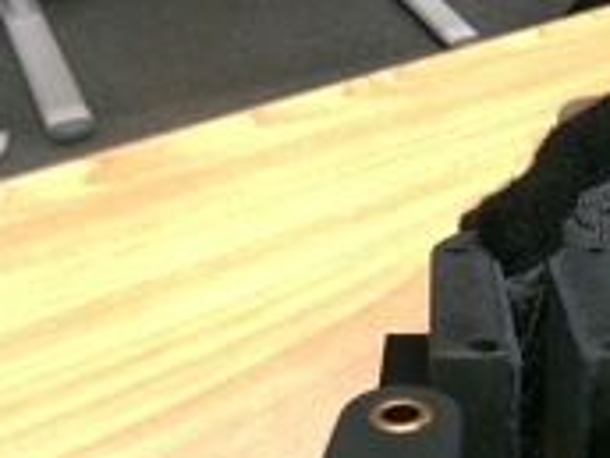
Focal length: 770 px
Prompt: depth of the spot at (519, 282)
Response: 3.8in

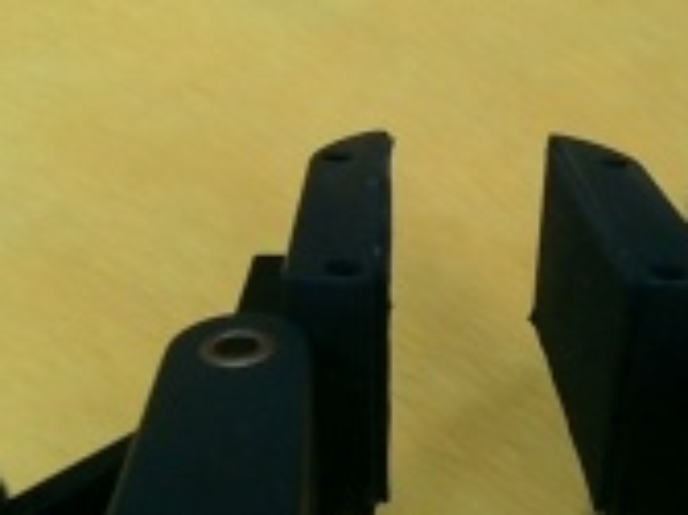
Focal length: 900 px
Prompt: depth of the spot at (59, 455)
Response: 6.3in

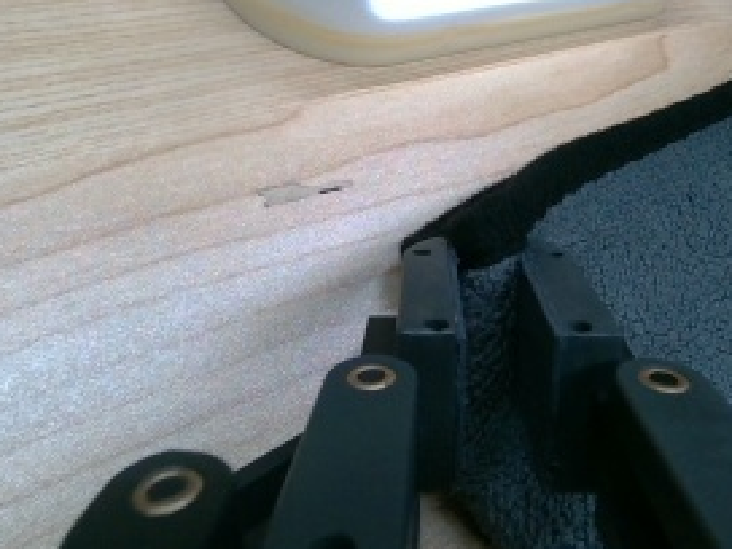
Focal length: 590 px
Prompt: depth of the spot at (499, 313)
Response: 3.8in

